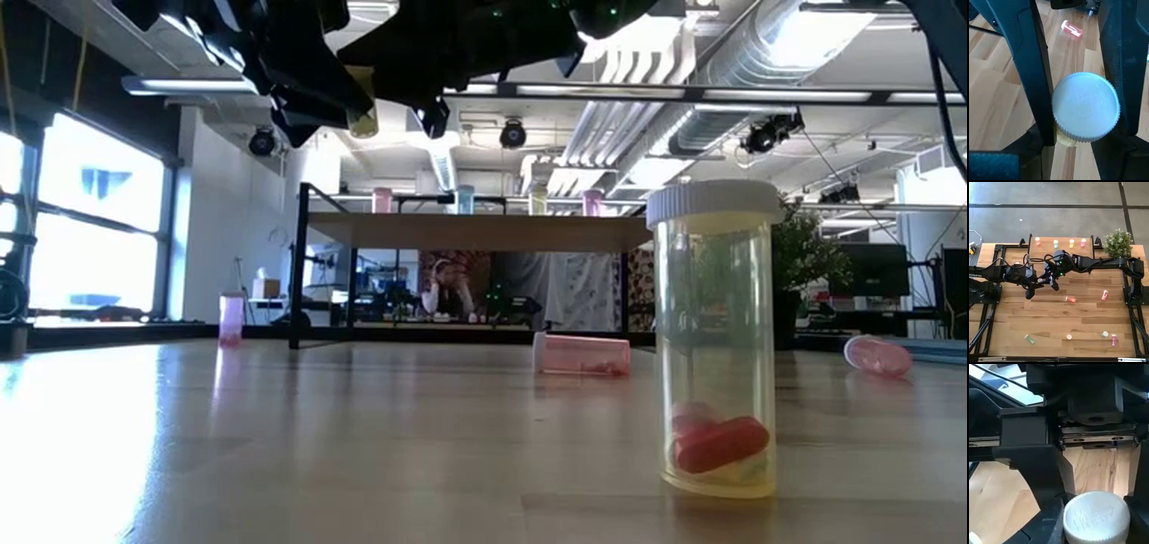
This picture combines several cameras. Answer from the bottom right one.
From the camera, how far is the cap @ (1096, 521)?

Estimated at 90 mm.

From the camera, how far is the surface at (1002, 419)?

Estimated at 109 mm.

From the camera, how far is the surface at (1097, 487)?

Estimated at 408 mm.

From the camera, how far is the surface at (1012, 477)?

Estimated at 500 mm.

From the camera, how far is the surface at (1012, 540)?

Estimated at 67 mm.

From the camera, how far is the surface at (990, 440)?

Estimated at 114 mm.

